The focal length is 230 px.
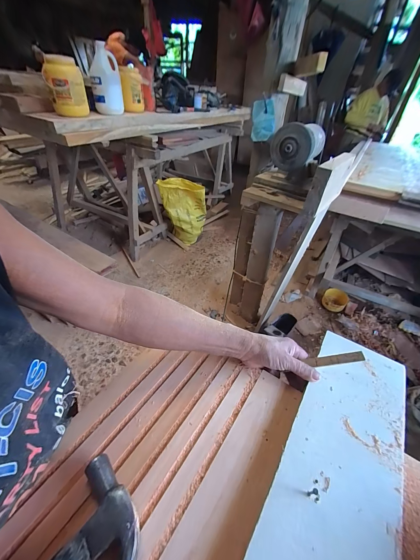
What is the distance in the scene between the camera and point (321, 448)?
31.3cm

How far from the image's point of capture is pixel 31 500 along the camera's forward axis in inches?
10.91

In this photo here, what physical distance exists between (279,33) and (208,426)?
45.89 inches

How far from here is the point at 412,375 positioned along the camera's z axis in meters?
1.34

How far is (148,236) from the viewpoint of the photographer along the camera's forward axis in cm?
185.9

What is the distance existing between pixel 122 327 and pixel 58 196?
242.6 centimetres

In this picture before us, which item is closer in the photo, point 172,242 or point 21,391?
point 21,391

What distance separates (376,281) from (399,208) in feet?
2.43

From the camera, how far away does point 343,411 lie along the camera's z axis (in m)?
0.35

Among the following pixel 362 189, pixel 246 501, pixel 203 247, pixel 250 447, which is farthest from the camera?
pixel 203 247

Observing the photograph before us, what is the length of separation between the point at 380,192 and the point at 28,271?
165.2 centimetres

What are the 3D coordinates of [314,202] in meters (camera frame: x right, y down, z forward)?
(0.341, -0.255, 0.764)

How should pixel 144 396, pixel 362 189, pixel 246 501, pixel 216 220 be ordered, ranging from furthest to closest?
pixel 216 220 → pixel 362 189 → pixel 144 396 → pixel 246 501

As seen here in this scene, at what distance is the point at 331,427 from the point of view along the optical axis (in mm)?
334

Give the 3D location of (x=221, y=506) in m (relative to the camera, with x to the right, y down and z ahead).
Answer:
(0.014, 0.272, 0.280)

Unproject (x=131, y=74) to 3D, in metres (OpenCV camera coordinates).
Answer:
(-0.439, -1.154, 1.308)

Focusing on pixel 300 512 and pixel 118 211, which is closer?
pixel 300 512

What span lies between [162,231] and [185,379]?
67.21 inches

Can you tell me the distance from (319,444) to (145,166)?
5.674 feet

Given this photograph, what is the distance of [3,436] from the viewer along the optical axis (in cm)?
24.2

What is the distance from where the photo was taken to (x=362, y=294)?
1.80 m

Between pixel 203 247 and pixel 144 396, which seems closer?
pixel 144 396

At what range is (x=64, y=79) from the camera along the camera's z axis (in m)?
1.01
